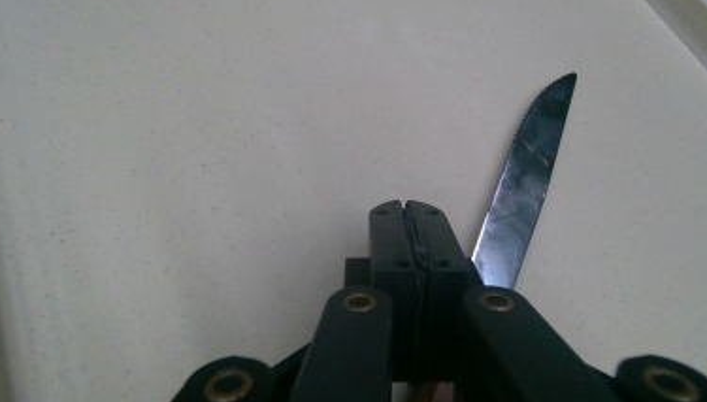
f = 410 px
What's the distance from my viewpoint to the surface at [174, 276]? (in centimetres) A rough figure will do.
10
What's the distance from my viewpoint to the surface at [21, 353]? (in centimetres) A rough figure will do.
9
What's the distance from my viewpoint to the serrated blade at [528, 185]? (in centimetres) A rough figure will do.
13
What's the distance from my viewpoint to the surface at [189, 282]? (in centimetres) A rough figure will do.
10
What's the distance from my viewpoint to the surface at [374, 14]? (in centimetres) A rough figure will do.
15
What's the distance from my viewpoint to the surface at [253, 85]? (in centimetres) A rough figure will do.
13
